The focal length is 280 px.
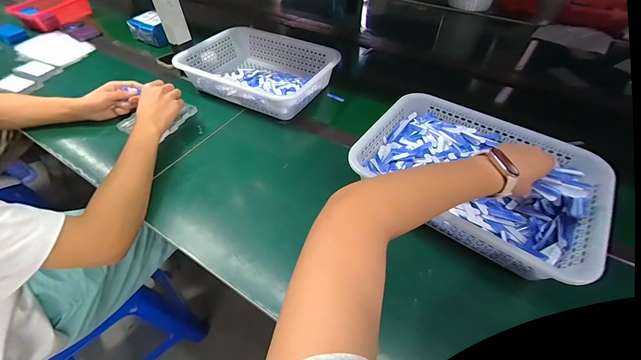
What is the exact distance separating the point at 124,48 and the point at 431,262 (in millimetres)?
1047

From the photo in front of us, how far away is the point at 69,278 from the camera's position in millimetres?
543

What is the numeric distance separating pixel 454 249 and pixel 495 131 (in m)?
0.24

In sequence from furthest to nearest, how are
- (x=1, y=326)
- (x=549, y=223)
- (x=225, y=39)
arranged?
(x=225, y=39) → (x=1, y=326) → (x=549, y=223)

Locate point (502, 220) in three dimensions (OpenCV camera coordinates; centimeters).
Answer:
(28.3, 6.3, 43.9)

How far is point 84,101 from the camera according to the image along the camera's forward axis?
622 mm

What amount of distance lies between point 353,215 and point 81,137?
0.70 meters

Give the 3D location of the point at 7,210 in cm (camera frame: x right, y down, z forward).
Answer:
(-40.1, 3.9, 36.1)

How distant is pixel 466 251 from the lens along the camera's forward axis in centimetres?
44.0

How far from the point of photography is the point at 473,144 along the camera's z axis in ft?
1.72

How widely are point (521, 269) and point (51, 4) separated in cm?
158.7

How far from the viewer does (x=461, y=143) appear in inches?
20.66

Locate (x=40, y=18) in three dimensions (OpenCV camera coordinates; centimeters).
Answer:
(-90.7, -52.5, 91.5)

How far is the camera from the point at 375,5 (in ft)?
4.52

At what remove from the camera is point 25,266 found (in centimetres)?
37.8

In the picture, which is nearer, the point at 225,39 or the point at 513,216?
the point at 513,216

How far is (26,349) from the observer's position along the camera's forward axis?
0.51 meters

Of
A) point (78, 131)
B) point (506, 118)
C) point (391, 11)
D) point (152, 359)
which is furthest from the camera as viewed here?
point (391, 11)

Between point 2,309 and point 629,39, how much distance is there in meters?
1.75

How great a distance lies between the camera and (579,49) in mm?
861

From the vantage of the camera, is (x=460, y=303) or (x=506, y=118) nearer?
(x=460, y=303)

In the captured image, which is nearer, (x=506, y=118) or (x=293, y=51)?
(x=293, y=51)

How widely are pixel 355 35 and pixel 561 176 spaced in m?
1.18
